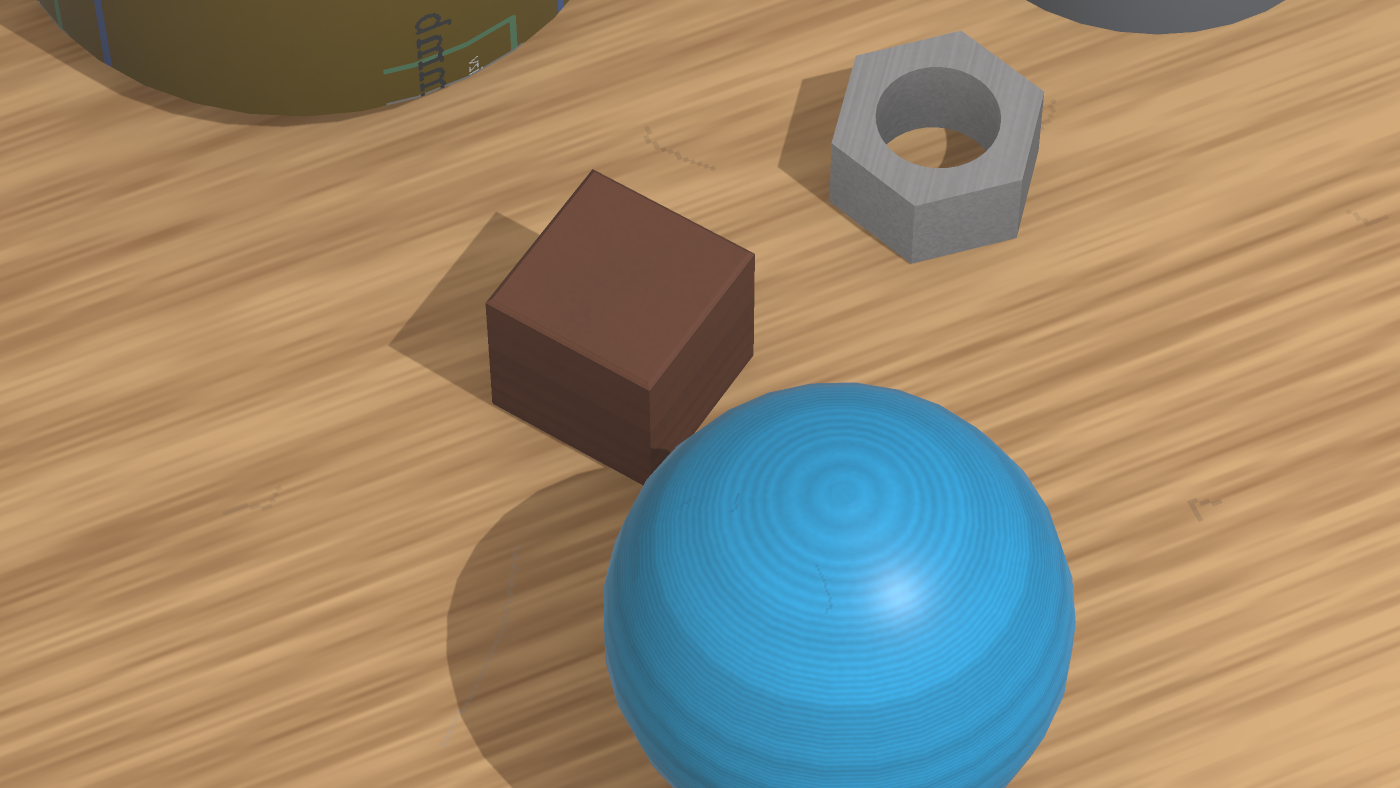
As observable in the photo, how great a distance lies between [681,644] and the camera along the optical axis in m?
0.56

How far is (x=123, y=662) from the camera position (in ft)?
2.01

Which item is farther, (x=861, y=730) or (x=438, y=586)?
(x=438, y=586)

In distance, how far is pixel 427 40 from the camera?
64.3 cm

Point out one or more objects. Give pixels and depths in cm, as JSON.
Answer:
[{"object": "nut", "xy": [938, 98], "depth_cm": 65.2}, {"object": "block", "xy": [621, 327], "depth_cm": 61.0}]

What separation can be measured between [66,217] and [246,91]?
30 millimetres

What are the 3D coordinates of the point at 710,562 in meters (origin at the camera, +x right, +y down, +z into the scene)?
(0.001, 0.019, 0.560)

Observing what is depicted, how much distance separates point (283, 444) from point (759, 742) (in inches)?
3.90

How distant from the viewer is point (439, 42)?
0.65 m

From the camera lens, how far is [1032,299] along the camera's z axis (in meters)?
0.64

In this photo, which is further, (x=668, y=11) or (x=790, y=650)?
(x=668, y=11)

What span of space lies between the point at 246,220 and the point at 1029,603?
139 millimetres

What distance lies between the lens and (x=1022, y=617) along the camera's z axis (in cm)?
56.3

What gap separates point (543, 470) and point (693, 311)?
0.107ft

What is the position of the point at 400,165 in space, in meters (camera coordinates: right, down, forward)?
(-0.040, -0.031, 0.654)

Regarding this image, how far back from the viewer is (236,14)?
24.91 inches

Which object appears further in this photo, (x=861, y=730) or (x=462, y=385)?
(x=462, y=385)

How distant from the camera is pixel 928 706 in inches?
21.93
